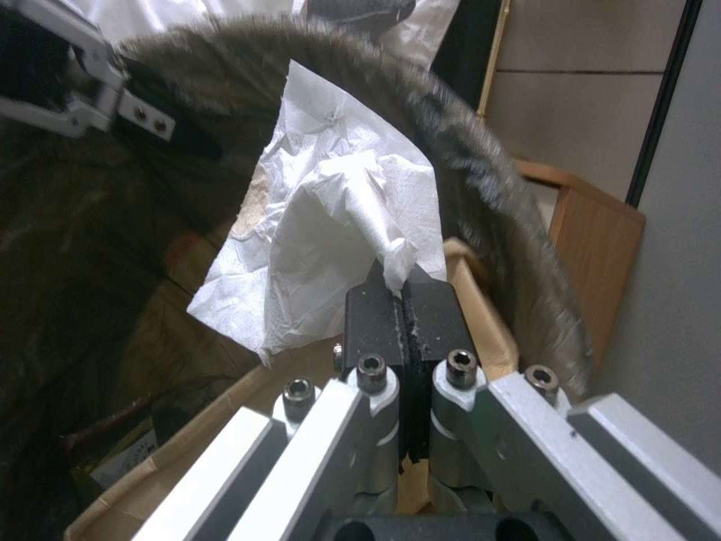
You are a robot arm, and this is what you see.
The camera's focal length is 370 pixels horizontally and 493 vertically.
The range from the camera to the surface at (595, 127) is 696 mm.
The surface at (501, 86) has a depth from the camera of 863 mm.
From the viewpoint of this photo, the surface at (693, 258) is 583 mm away.
From the camera's viewpoint, the farther of the surface at (560, 198) and the surface at (538, 107) is the surface at (538, 107).
Looking through the camera, the surface at (508, 57) is about 847 mm away.
Measured in 3D, the distance from the surface at (693, 258) to the surface at (670, 400) is 179 mm.
